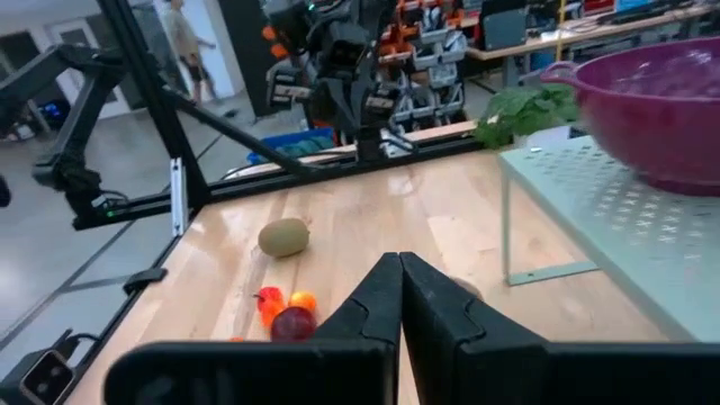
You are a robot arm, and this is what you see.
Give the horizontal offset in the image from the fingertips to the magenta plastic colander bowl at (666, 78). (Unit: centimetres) It comes to 20.3 cm right.
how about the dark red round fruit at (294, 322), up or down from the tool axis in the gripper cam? In the picture, down.
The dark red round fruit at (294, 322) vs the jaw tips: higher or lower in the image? In the image, the dark red round fruit at (294, 322) appears lower than the jaw tips.
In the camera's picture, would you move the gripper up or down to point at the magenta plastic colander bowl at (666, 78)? I'd say up.
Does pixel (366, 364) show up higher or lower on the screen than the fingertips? In the photo, pixel (366, 364) appears lower than the fingertips.
